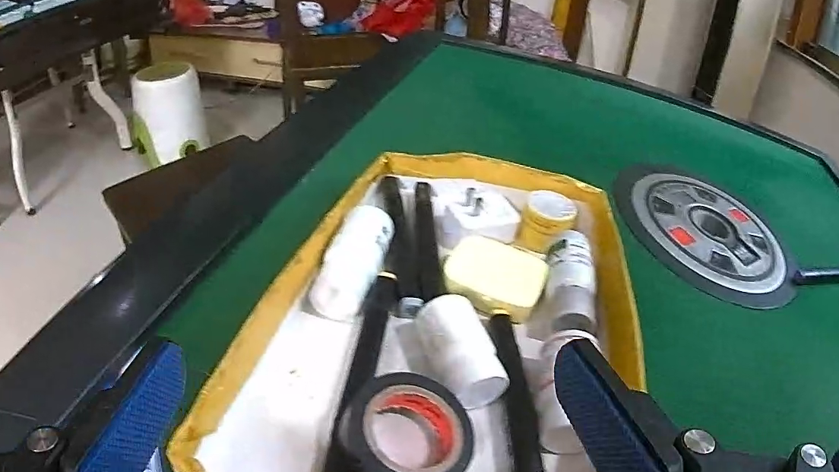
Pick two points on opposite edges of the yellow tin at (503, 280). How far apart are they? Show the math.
True span ≈ 6.5 cm
Edges: (444, 262), (542, 293)
Apparent span = √((542 − 444)² + (293 − 262)²) = 103 px
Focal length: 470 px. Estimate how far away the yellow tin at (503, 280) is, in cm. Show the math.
Distance from the camera = focal length × true span / apparent span = 470 × 6.5 / 103 = 29.7 cm
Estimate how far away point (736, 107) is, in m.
1.58
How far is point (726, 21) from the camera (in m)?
1.43
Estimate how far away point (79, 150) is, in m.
1.83
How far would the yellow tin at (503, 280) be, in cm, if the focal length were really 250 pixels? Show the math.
Distance from the camera = focal length × true span / apparent span = 250 × 6.5 / 103 = 15.8 cm
